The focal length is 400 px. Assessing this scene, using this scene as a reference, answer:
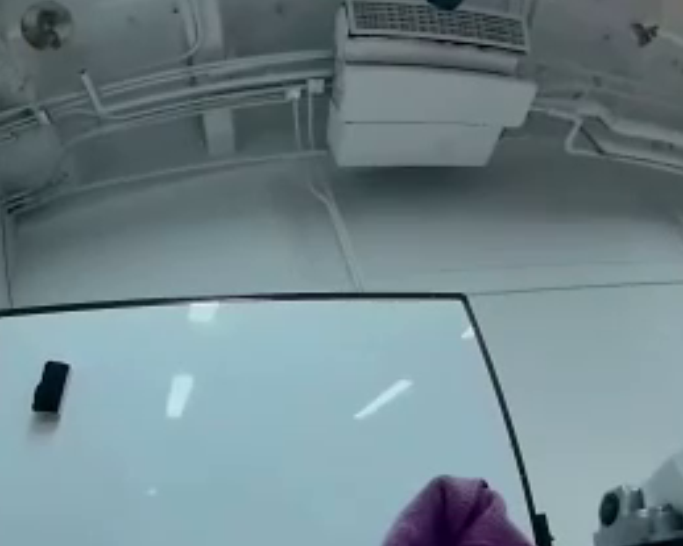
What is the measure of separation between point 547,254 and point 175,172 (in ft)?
6.822

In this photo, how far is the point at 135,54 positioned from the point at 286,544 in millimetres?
2173

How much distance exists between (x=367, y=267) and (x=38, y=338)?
1514 mm

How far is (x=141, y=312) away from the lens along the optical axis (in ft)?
2.649

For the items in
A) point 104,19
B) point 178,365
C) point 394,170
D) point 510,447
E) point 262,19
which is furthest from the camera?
point 394,170

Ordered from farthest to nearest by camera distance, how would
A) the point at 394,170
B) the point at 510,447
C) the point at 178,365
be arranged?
the point at 394,170 → the point at 510,447 → the point at 178,365

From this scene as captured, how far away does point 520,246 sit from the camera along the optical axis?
2293 millimetres

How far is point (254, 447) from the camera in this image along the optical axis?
69.9cm

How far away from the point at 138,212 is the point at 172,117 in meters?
0.525

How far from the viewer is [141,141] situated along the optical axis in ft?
6.742

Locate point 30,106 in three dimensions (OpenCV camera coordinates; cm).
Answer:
(-133.5, -87.7, 149.1)

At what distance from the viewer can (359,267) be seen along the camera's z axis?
197.4 cm

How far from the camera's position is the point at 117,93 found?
168.7 cm

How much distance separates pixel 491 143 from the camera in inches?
87.88

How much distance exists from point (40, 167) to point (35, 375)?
5.504 feet

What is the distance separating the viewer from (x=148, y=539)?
52.3cm

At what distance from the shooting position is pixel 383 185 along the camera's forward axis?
2351 mm

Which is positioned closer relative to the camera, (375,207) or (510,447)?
(510,447)

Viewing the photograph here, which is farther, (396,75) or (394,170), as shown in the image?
(394,170)

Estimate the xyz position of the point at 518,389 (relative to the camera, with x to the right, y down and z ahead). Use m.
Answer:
(0.802, 0.471, 1.768)

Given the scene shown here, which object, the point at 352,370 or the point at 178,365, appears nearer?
the point at 178,365

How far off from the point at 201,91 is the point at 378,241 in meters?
1.116

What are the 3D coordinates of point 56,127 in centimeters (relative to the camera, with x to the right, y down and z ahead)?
(-133.0, -82.0, 167.9)
